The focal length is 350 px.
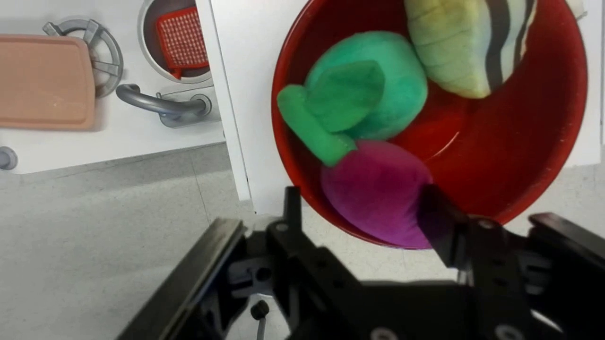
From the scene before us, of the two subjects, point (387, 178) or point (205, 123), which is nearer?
point (387, 178)

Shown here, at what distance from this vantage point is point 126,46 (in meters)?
0.588

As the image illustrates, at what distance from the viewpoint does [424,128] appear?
0.754ft

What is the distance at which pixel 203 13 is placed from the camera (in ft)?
0.729

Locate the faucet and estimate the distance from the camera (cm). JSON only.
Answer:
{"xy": [160, 104], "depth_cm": 46.0}

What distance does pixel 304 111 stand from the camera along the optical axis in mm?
164

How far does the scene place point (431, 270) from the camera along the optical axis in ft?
3.839

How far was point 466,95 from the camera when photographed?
18.8 cm

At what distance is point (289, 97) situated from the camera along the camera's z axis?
0.165m

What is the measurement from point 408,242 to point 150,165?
41.90 inches

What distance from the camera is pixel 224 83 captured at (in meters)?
0.232

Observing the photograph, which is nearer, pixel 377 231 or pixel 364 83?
pixel 364 83

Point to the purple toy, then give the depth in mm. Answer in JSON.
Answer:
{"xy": [378, 187], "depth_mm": 163}

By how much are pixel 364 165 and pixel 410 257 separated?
1.093 m

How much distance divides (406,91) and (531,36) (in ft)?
0.211

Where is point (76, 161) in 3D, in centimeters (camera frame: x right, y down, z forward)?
(-41.1, -1.5, 63.3)

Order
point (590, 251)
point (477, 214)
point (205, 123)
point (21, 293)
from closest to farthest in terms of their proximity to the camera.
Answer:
point (590, 251) < point (477, 214) < point (205, 123) < point (21, 293)

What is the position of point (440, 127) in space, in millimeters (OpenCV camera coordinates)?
(92, -28, 230)

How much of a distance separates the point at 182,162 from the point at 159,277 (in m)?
0.417

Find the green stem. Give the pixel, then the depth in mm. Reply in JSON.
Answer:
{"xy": [315, 125], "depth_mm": 166}
